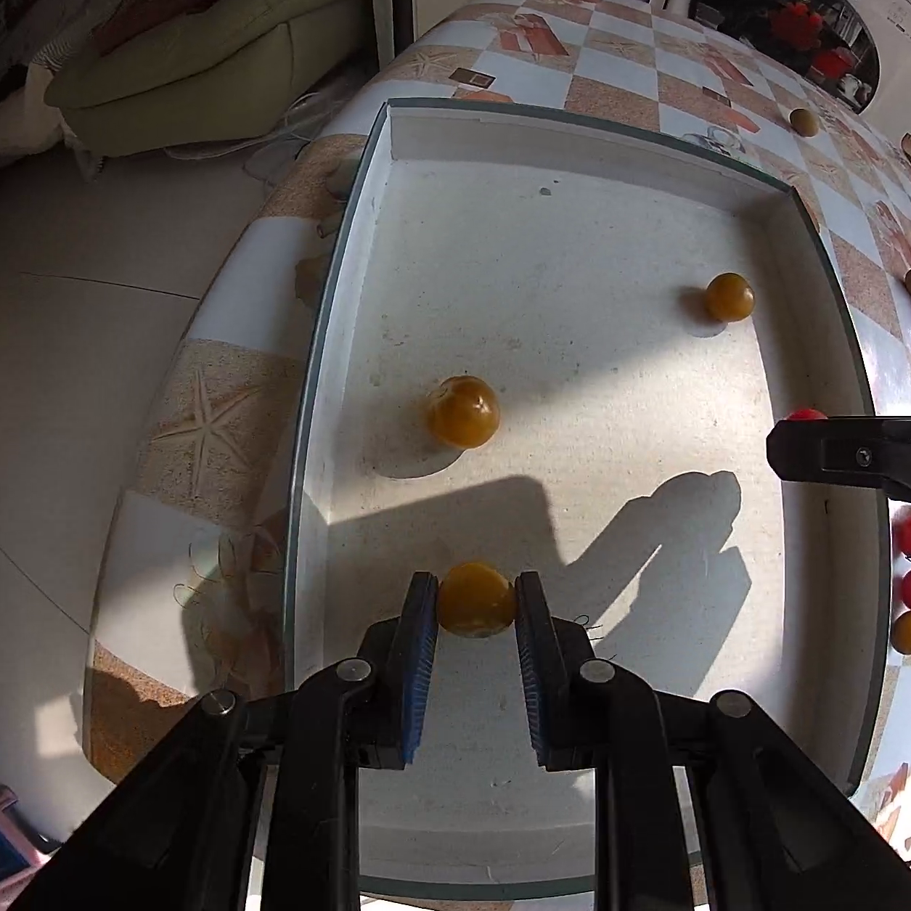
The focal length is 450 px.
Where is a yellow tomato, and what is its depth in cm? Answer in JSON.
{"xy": [476, 598], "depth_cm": 11.3}
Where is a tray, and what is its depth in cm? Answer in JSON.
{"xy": [828, 280], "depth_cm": 14.3}
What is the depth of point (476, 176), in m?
0.175
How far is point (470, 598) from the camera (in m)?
0.113
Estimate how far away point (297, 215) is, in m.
0.165
